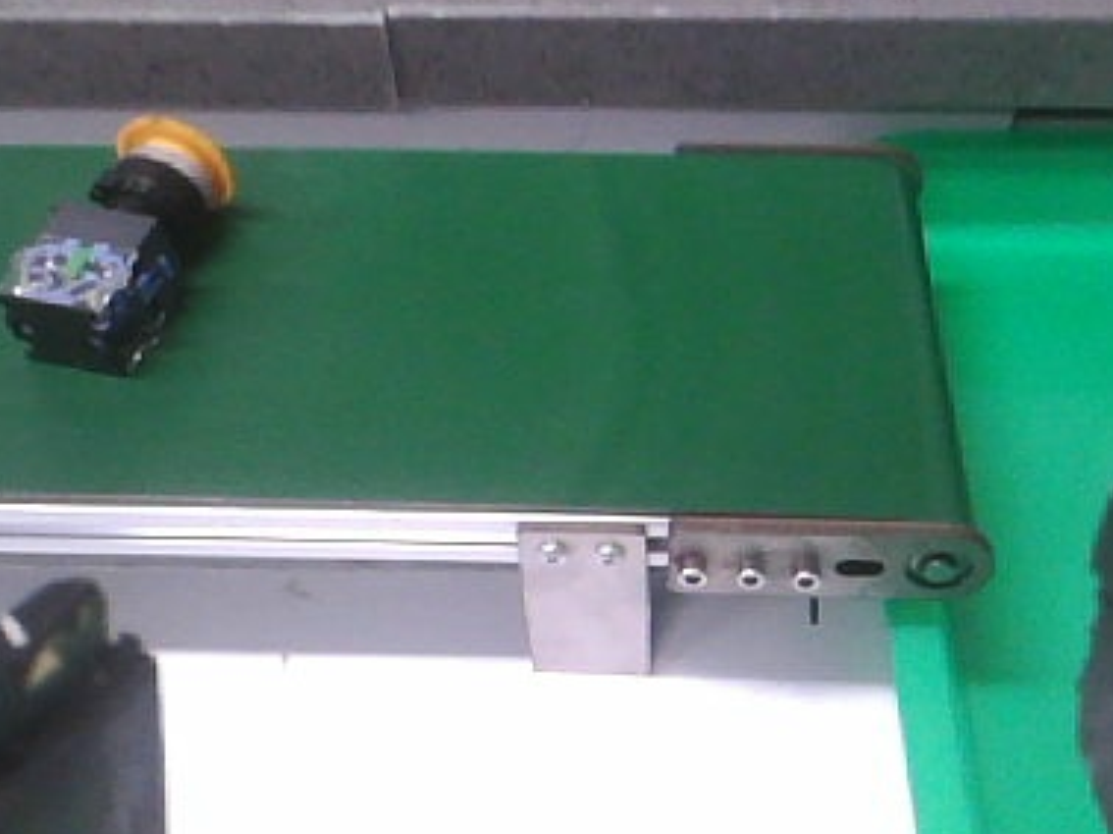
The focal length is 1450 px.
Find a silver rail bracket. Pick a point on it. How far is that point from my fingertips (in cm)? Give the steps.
Where the fingertips would meet: pixel (616, 673), depth ≈ 11.7 cm
Silver rail bracket: pixel (584, 573), depth ≈ 37.9 cm
Forward = object depth - fingertip depth = 37.9 - 11.7 = 26.2 cm
Right of the fingertips ≈ -0.2 cm
Down from the fingertips ≈ 4.6 cm
Straight-line distance = √(forward² + right² + down²) = √(26.2² + (-0.2)² + 4.6²) = 26.6 cm
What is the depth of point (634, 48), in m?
0.504
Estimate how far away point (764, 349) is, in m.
0.411
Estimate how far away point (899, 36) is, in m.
0.494
